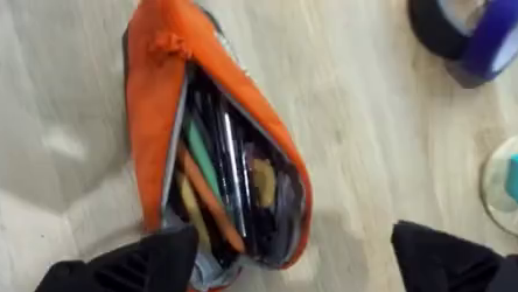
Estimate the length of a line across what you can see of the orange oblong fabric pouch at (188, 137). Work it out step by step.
Physical size ~ 10.7 cm
Opposite edges: (132, 145), (283, 124)
Apparent size = sqrt((283 - 132)**2 + (145 - 124)**2) = 152 px
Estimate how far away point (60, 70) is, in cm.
34.0
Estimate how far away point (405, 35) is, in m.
0.40
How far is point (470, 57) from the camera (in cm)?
37.0
